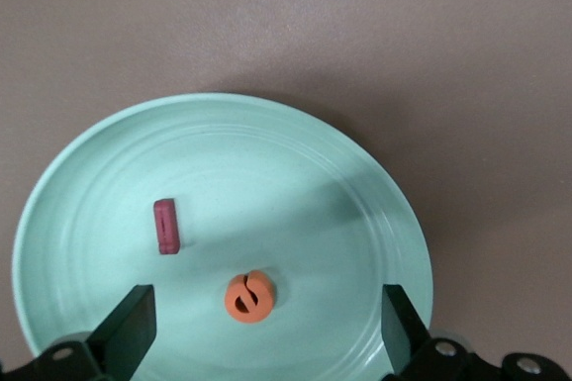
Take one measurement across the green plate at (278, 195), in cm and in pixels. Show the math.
Real size ≈ 18.4 cm
Opposite edges: (16, 237), (423, 237)
Size in pixels = 423 − 16 = 407 px
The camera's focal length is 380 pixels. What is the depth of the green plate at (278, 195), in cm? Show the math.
Distance from the camera = focal length × real size ÷ size in pixels = 380 × 18.4 ÷ 407 = 17.2 cm
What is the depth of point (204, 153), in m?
0.185
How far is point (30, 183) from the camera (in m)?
0.196
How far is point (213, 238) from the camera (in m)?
0.195
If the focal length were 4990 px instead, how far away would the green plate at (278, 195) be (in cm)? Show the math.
Distance from the camera = focal length × real size ÷ size in pixels = 4990 × 18.4 ÷ 407 = 225.6 cm
